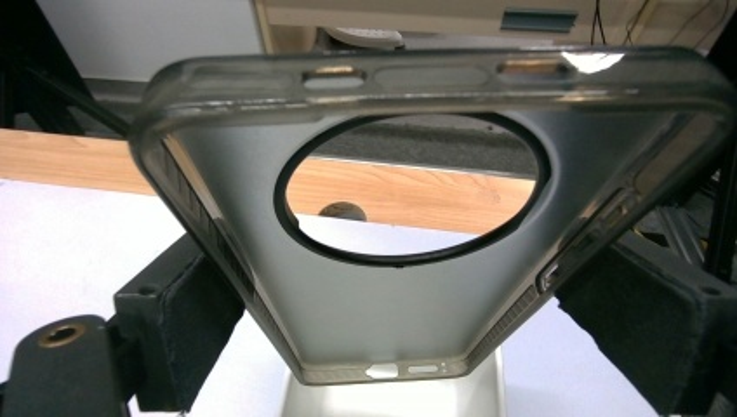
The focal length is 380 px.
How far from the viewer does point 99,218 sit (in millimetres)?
357

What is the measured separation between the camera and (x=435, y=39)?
1.769 m

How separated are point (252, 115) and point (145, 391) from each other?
5.7 cm

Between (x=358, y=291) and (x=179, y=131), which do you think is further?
(x=358, y=291)

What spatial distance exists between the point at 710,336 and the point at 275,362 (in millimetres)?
253

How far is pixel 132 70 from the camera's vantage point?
144.9 centimetres

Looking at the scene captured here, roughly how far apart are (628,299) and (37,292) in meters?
0.399

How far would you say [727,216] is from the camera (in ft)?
3.078

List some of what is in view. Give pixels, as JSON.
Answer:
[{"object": "clear phone case", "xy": [391, 287]}]

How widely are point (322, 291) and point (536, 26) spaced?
129.4cm

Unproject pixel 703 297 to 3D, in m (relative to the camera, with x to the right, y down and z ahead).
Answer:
(0.054, 0.014, 0.060)

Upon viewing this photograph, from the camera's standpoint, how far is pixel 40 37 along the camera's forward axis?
1164 millimetres

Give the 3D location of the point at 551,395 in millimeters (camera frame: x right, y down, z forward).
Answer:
(119, 121, 243)

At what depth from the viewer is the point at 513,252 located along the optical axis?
7.6cm

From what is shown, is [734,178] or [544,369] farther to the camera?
[734,178]

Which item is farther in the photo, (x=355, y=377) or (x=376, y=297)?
(x=355, y=377)

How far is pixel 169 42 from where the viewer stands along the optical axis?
4.461 feet

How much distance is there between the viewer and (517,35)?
3.829 ft
